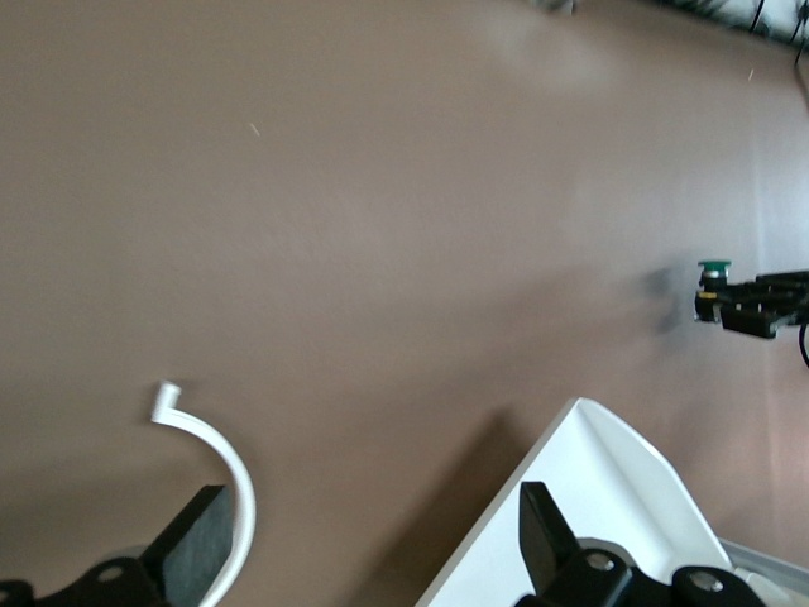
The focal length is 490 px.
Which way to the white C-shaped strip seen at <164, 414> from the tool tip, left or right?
left
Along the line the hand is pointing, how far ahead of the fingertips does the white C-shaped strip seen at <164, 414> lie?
163 mm
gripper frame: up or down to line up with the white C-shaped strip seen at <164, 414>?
down
